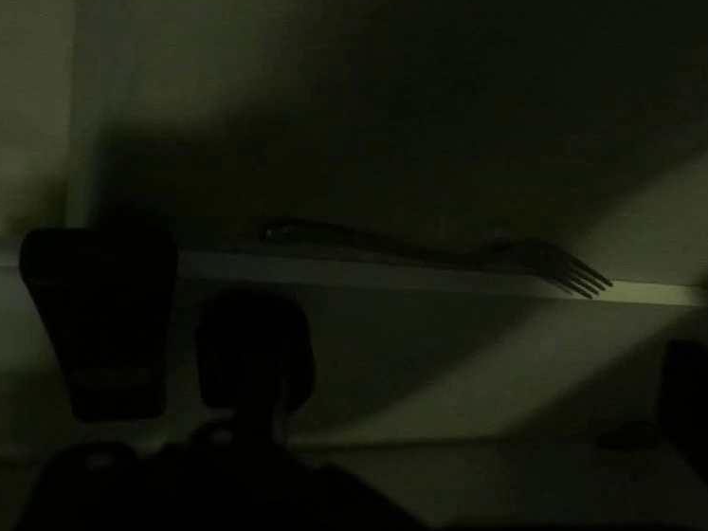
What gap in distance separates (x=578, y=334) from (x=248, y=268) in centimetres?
23.5

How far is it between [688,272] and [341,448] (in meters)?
0.402

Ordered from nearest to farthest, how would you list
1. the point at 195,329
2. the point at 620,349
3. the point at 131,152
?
the point at 131,152 < the point at 195,329 < the point at 620,349

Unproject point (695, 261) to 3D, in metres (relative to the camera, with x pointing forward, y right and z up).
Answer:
(0.381, 0.186, 0.002)

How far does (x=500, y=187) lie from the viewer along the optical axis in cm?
27.8

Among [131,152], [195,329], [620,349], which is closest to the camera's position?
[131,152]

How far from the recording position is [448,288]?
1.135 ft

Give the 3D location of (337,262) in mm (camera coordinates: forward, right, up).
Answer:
(324, -8, 2)

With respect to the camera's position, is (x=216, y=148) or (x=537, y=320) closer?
(x=216, y=148)

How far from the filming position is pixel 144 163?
0.757 ft

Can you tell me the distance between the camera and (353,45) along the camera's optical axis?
194 mm

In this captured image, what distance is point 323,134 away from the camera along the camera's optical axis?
23.0cm

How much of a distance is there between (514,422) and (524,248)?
38.9 cm

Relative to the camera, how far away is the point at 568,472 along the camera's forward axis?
804mm

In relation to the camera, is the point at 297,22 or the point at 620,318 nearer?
the point at 297,22

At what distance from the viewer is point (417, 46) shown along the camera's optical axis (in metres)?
0.199

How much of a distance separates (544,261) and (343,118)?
0.163m

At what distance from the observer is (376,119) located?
22.7 centimetres

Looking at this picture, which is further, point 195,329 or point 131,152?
point 195,329

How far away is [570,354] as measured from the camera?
18.88 inches

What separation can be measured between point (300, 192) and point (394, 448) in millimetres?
513

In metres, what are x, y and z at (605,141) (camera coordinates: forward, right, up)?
(0.258, 0.093, 0.046)

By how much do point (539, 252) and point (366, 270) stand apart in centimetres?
8.5
